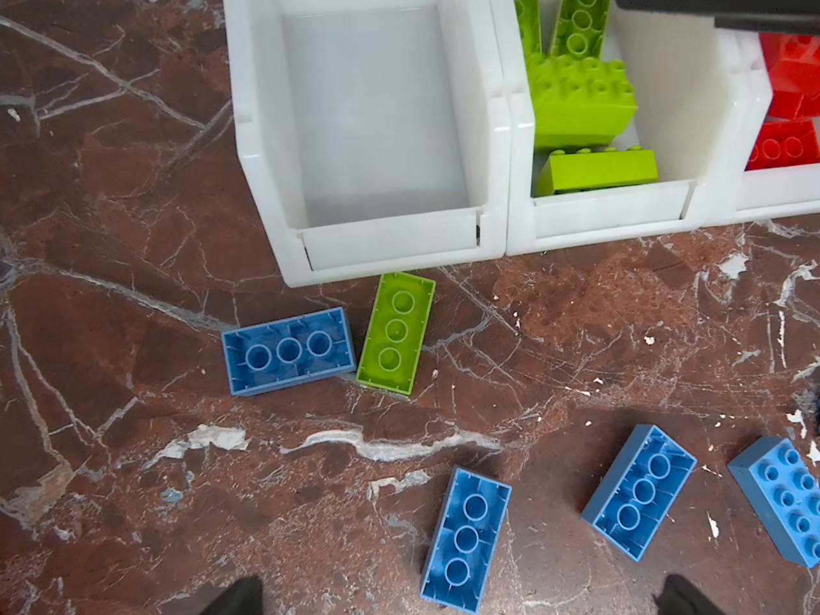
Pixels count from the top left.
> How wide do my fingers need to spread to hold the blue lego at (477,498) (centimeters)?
I'd put it at 3 cm.
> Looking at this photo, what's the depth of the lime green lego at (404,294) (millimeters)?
255 mm or so.
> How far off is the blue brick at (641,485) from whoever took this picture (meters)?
0.25 m or so.
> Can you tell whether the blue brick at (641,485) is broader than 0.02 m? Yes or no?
yes
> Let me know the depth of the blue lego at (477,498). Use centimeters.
Roughly 24 cm from the viewpoint.
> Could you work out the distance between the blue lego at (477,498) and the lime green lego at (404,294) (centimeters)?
roughly 12 cm
